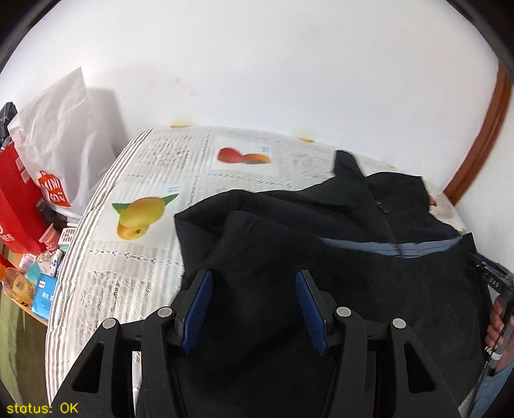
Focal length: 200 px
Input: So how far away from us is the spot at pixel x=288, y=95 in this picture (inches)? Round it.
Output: 11
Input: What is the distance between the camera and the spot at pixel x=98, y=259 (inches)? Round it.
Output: 6
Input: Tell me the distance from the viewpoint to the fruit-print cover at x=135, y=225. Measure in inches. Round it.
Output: 7
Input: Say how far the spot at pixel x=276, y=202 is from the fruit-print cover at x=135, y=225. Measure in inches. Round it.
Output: 6
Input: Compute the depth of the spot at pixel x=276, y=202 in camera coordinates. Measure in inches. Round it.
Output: 7
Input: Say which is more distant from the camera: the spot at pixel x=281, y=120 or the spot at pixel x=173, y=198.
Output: spot at pixel x=281, y=120
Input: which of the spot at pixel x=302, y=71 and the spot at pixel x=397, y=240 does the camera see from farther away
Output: spot at pixel x=302, y=71
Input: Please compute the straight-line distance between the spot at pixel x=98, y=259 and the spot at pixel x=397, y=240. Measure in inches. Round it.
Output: 14
